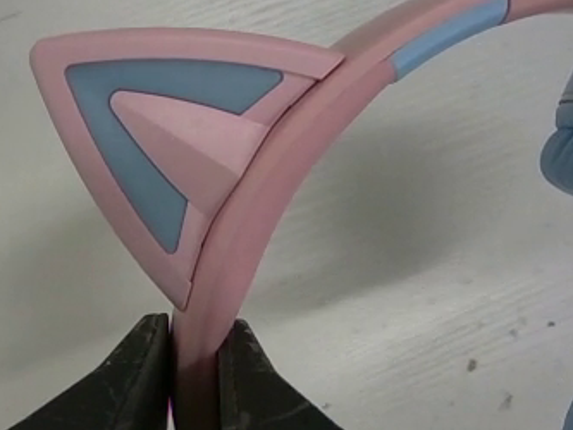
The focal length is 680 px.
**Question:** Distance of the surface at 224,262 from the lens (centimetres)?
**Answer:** 13 centimetres

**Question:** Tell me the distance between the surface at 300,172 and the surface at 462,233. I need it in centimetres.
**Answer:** 20 centimetres

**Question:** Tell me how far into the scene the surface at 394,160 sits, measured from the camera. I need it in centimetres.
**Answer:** 30 centimetres

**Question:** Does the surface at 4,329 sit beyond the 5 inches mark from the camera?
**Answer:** Yes

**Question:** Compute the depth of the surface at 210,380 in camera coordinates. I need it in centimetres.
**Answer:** 13 centimetres

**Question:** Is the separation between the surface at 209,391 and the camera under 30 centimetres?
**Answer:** Yes

